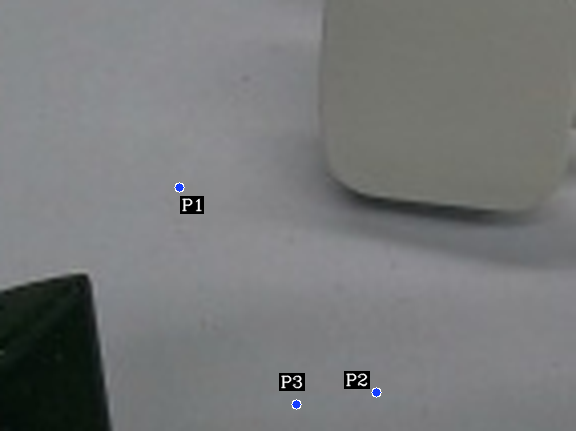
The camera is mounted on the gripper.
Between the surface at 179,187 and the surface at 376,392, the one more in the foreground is the surface at 376,392.
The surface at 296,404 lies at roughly 12.2 cm from the camera.
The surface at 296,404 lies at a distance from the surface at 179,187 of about 4.2 cm.
